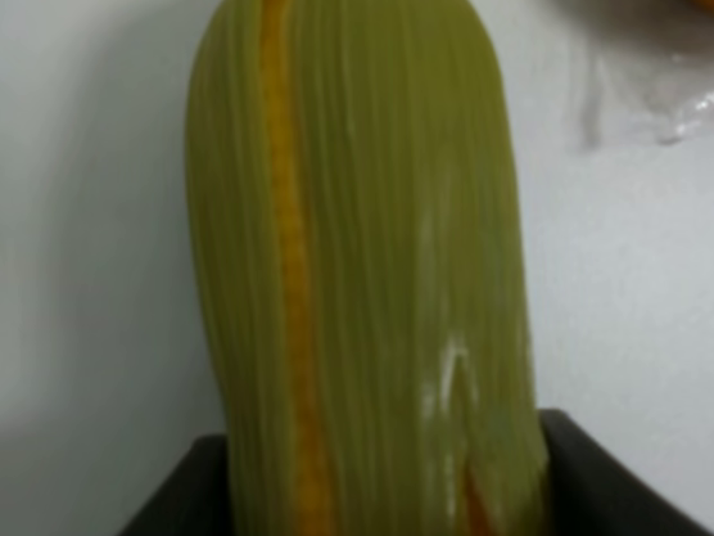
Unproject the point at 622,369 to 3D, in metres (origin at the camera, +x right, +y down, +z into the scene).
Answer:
(0.057, 0.022, 0.168)

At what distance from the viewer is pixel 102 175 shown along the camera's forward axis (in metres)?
0.147

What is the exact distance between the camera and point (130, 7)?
0.148 meters

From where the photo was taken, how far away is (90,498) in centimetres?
14.5

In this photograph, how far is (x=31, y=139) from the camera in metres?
0.144

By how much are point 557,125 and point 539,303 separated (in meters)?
0.038

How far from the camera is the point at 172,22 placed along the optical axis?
0.149m

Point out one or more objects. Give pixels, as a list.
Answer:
- corn (355,252)

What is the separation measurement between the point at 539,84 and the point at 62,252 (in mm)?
102

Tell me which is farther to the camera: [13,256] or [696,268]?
[696,268]

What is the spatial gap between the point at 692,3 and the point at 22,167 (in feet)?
0.468

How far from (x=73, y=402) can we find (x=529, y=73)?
112mm

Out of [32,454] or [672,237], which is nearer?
[32,454]

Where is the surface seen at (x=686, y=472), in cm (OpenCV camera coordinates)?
(7.1, 4.4, 17.2)

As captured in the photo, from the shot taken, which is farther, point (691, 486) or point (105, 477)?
point (691, 486)

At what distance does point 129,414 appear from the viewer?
0.480 feet

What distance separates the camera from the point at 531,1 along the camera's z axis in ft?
0.542

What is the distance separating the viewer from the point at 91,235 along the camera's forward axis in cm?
14.6
